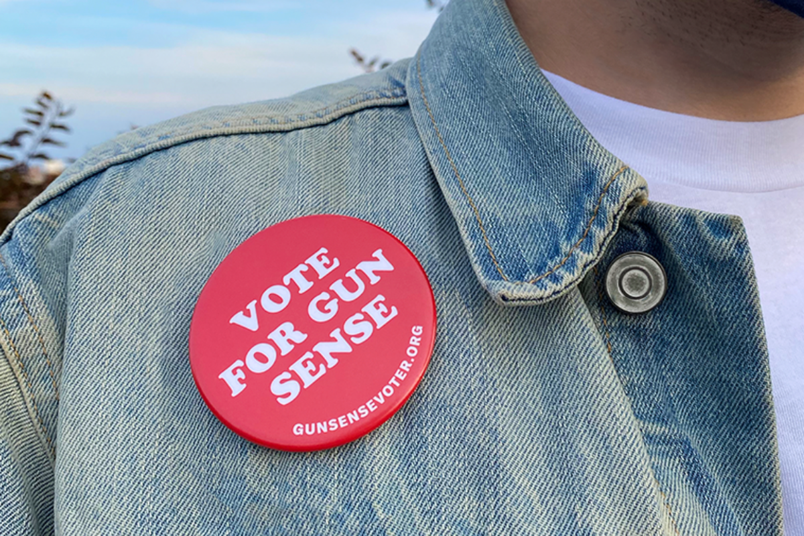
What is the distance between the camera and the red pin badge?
The red pin badge lies at roughly 23.6 centimetres from the camera.
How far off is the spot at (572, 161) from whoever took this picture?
Measured from the camera, the spot at (572, 161) is 24.9 centimetres away.
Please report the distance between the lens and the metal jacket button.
In camera coordinates, the metal jacket button has a depth of 24.8 centimetres.
